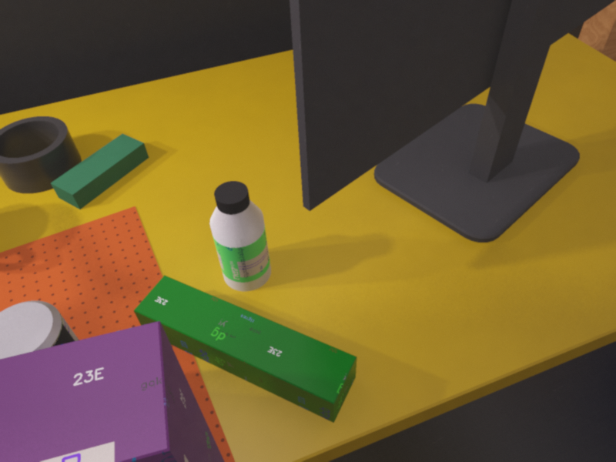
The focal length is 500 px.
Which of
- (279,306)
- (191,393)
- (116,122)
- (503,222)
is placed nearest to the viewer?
(191,393)

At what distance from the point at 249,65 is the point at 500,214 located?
47.5 cm

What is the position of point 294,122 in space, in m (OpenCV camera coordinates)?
(-0.019, -0.153, 0.707)

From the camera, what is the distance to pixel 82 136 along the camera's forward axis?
0.703 meters

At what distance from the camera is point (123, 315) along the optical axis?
0.494 meters

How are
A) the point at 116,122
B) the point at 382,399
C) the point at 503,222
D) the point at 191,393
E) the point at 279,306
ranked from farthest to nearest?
the point at 116,122, the point at 503,222, the point at 279,306, the point at 382,399, the point at 191,393

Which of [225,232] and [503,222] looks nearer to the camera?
[225,232]

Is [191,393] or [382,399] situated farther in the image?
[382,399]

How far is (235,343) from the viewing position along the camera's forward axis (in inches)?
16.75

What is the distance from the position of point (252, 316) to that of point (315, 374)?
78mm

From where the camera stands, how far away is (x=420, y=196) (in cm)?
57.9

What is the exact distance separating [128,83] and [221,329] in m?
0.622

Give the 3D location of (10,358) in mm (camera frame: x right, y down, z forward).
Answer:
(-131, 56, 222)

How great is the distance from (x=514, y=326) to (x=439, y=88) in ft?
0.753

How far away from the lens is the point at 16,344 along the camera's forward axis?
0.320m

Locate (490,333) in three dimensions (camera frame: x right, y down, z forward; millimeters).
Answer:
(169, 95, 465)

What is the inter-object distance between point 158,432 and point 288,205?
41.2 cm

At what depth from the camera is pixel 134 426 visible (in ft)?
0.653

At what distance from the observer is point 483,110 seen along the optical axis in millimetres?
690

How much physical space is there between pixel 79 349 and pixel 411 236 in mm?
394

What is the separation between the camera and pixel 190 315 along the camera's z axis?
1.464 ft

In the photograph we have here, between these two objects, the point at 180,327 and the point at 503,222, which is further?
the point at 503,222

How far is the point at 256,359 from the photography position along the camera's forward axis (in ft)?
1.358
